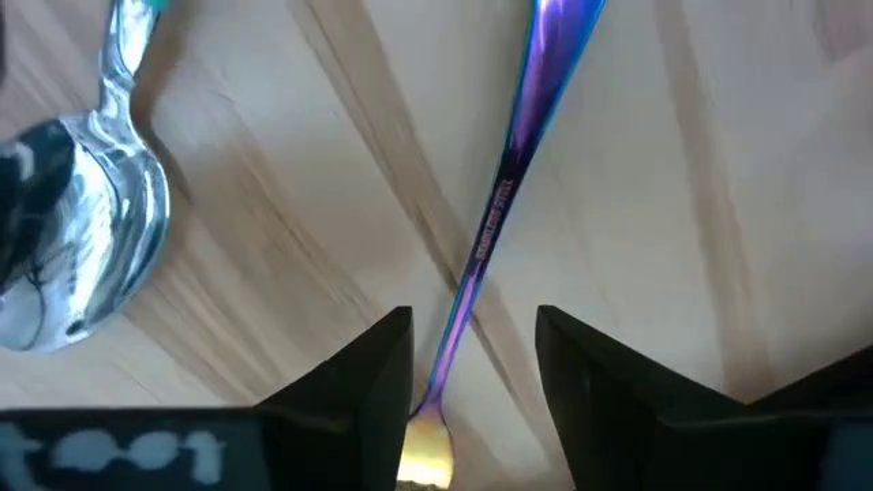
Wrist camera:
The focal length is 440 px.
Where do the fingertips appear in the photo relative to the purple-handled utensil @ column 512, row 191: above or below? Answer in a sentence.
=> In the photo, the fingertips are below the purple-handled utensil @ column 512, row 191.
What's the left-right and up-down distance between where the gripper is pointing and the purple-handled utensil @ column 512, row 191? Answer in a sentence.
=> Adjust 1.0 cm right and 2.9 cm up.
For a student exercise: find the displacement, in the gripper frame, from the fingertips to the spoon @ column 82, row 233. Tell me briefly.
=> Estimate: 9.4 cm left, 2.4 cm up and 0.1 cm forward.
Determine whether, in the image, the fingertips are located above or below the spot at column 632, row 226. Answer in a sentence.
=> The fingertips appear below the spot at column 632, row 226 in the image.
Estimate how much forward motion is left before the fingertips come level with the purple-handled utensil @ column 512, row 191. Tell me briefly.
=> 2.3 cm along the approach axis.
